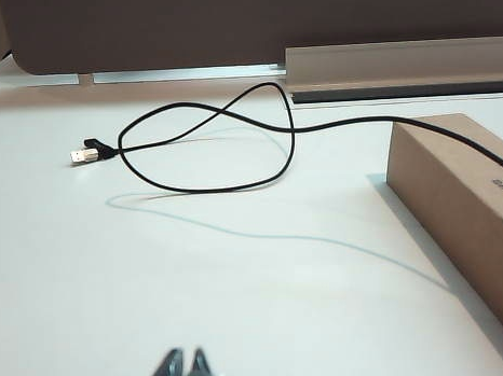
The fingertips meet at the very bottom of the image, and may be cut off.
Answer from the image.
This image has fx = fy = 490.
* **the cardboard box at (502, 232) depth along approach from the gripper tips (centimetres):** 18
* **the cardboard box at (502, 232) lateral position vs fingertips (centimetres; count right as positive):** 17
